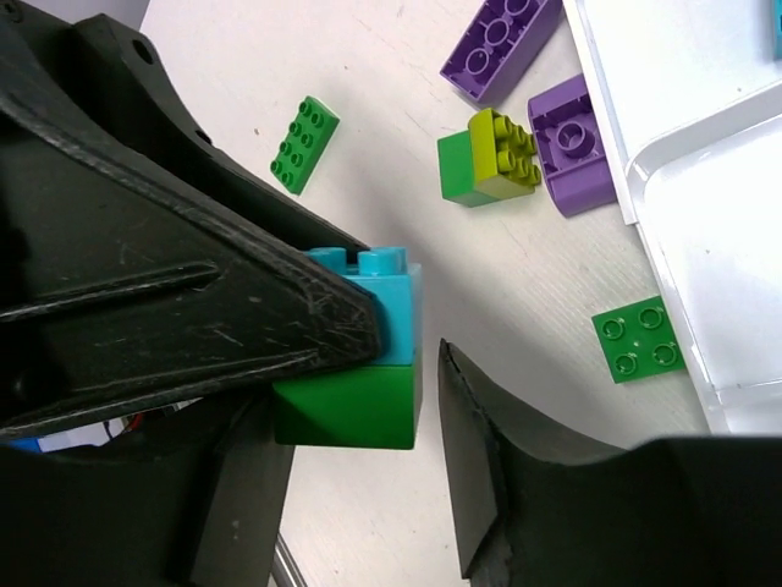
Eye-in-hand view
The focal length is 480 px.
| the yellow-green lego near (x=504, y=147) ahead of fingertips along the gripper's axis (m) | 0.12 |
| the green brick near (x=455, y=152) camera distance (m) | 0.24 |
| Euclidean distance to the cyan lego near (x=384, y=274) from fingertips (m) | 0.05 |
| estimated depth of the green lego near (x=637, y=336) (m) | 0.20 |
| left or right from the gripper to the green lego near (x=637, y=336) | right |
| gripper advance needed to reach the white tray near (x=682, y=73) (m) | 0.13 |
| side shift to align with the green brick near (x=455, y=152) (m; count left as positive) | -0.04 |
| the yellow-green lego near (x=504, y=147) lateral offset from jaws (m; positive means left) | -0.06 |
